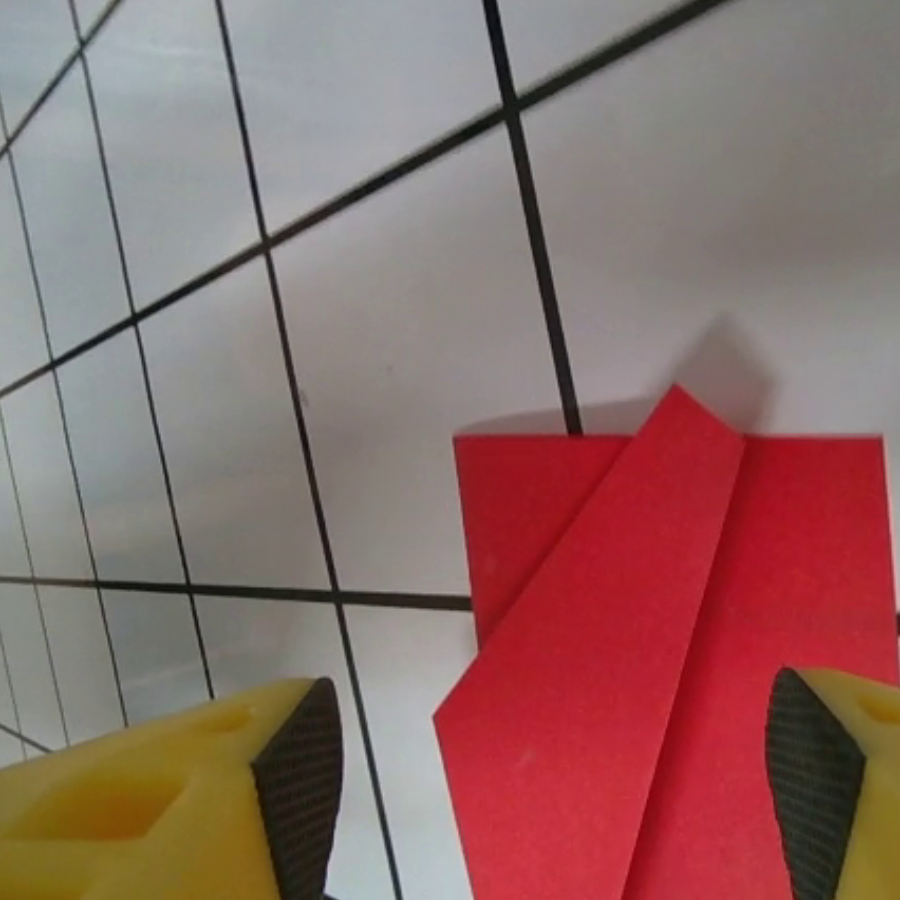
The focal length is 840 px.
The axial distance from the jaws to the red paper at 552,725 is 6 centimeters.
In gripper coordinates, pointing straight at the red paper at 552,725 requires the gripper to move down.
